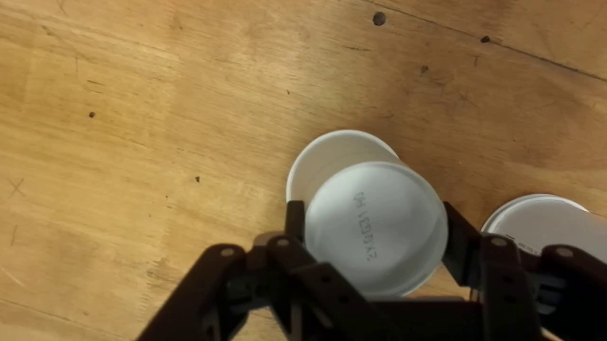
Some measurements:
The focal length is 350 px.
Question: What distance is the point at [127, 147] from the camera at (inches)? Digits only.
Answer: 10.4

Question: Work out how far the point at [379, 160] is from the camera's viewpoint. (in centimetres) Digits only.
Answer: 15.4

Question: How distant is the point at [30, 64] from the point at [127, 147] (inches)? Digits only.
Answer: 3.7

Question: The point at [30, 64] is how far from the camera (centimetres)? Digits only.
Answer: 26.0

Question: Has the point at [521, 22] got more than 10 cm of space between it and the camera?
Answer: Yes.

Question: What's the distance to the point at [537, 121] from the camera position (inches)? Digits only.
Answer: 10.0

